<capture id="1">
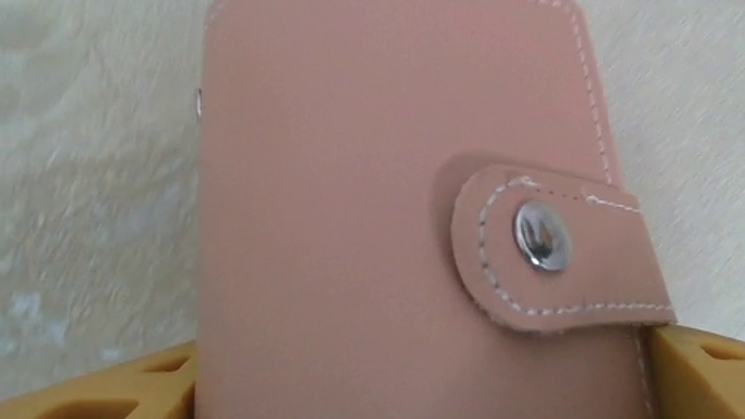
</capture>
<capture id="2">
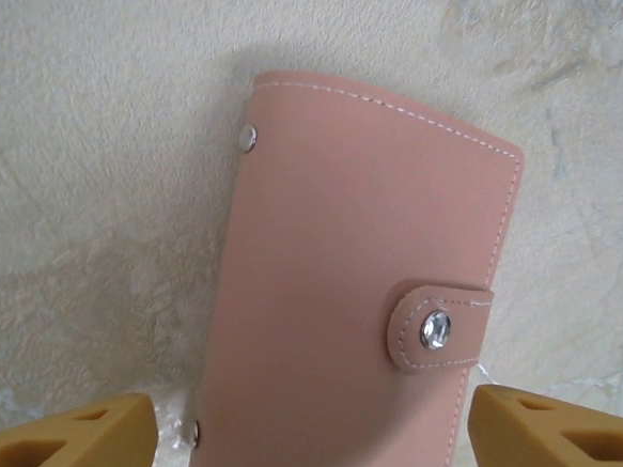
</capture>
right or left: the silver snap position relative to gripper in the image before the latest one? right
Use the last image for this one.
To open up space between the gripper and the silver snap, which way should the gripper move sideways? left
